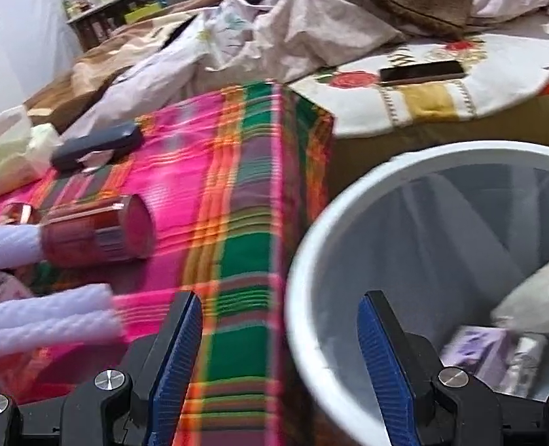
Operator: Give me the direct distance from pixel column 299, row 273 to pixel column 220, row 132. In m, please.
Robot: 0.244
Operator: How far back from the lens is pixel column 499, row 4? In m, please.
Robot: 0.687
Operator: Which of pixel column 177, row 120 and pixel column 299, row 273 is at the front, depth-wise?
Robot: pixel column 299, row 273
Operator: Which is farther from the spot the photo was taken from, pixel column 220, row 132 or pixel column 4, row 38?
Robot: pixel column 4, row 38
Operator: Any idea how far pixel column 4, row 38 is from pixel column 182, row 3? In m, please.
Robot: 0.999
